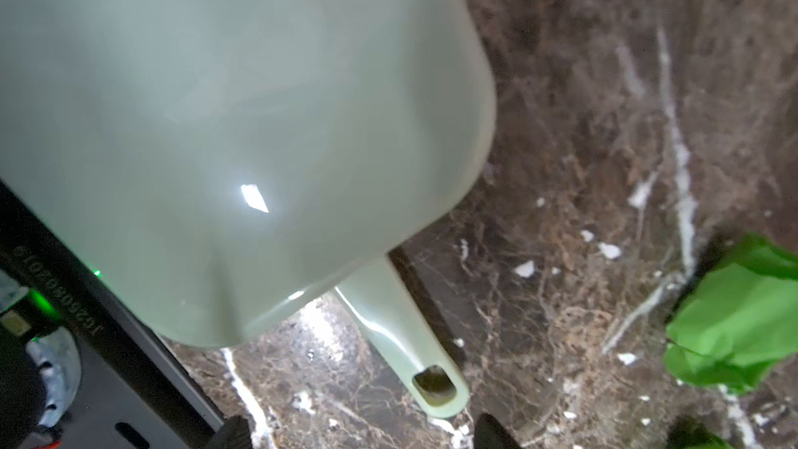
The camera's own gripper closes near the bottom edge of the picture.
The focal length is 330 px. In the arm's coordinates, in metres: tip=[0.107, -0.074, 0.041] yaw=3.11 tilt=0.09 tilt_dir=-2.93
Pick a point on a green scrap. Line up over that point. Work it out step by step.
Green scrap: at (729, 330)
Where the gripper would land: (347, 341)
Error right in the picture ≈ 0.134 m
Error up in the picture ≈ 0.011 m
Picture right, in the arm's axes = (cos(yaw), sin(yaw)) = (cos(3.11), sin(3.11)) = (-1.000, 0.032)
Picture up, in the arm's axes = (-sin(yaw), cos(yaw)) = (-0.032, -1.000)
Move = error right * picture right + error up * picture up = 0.134 * (-1.000, 0.032) + 0.011 * (-0.032, -1.000) = (-0.134, -0.007) m
Target = tip + move = (0.107, -0.074) + (-0.134, -0.007) = (-0.027, -0.081) m
Length of the move = sqrt((-0.134)^2 + (-0.007)^2) = 0.134 m
Lined up to begin with (within 0.02 m)? 0.134 >= 0.02, so no
